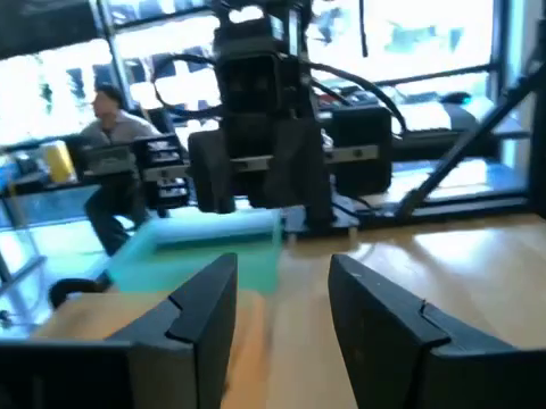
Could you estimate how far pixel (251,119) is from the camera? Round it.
about 26 cm
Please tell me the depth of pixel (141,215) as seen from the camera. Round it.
about 215 cm
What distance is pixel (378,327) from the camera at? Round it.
about 8 cm
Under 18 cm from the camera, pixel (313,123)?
no
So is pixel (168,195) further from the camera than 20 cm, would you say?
yes
